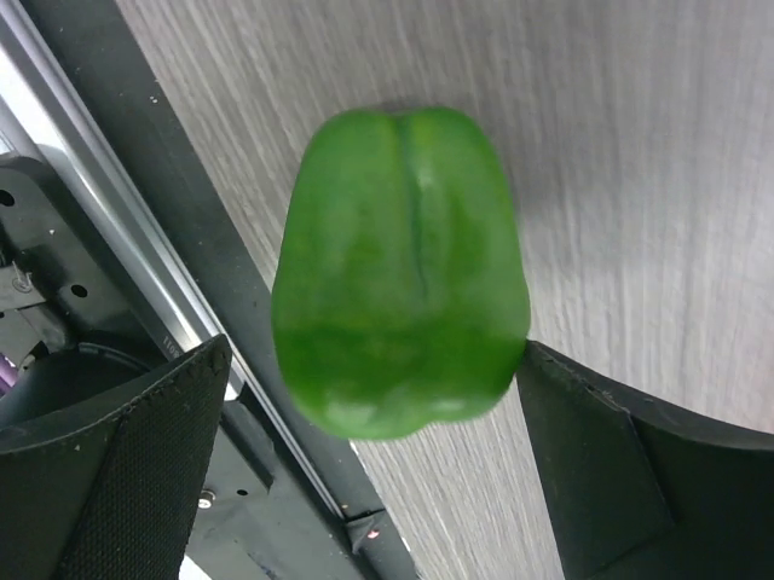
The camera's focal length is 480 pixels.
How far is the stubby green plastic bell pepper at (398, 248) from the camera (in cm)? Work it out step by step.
Actual size ~ 9.0 cm
Opposite edges: (394, 115), (404, 435)
Size in the image = sqrt((404 - 394)**2 + (435 - 115)**2) = 320 px
Depth = focal length * actual size / size in the image = 480 * 9.0 / 320 = 13.5 cm
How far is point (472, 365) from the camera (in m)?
0.131
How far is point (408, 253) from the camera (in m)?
0.125
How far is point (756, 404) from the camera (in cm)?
21.9
